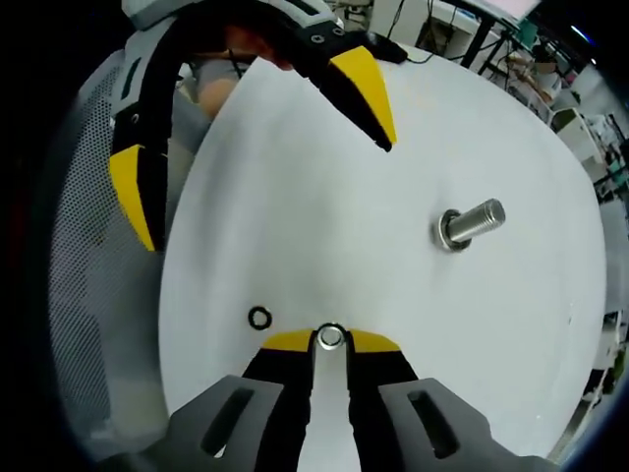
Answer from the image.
For the point at [340, 218] versus the washer near [331, 337], the deeper object is the point at [340, 218].
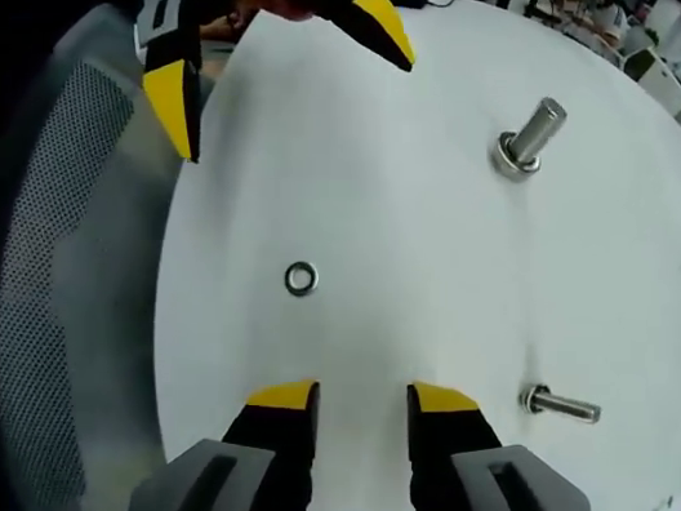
For the small bolt near [559, 404] versus the large bolt near [529, 138], the deeper object is the large bolt.
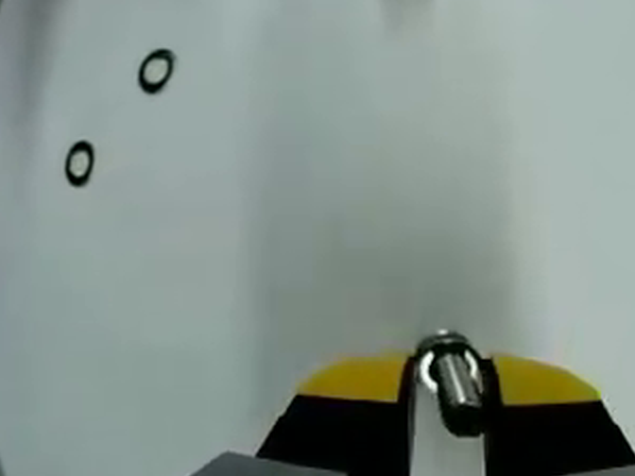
For the point at [166, 66] versus the point at [489, 130], the deeper object is the point at [166, 66].
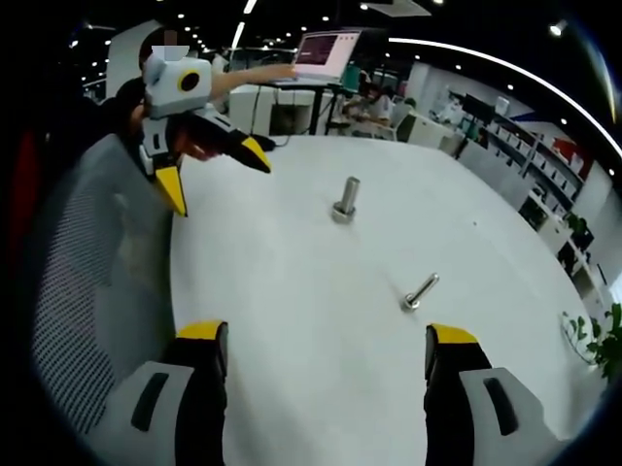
For the point at [287, 157] versus the small bolt near [421, 291], the deeper object is the point at [287, 157].
